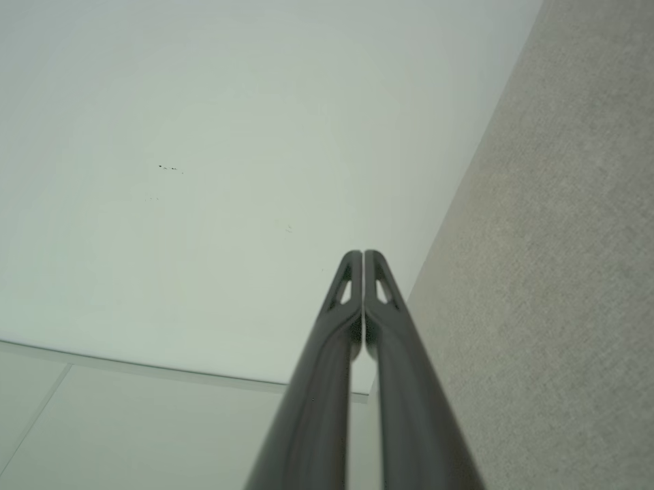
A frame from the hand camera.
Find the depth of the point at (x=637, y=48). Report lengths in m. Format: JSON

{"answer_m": 0.167}

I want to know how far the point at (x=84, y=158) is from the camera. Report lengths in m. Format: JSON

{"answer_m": 0.649}

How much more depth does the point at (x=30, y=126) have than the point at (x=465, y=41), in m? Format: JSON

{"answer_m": 0.123}

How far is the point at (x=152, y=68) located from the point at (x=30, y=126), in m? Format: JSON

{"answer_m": 0.244}

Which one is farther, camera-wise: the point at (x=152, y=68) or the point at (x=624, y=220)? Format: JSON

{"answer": "point at (x=152, y=68)"}

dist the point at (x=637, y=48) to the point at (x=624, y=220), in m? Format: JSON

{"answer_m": 0.104}

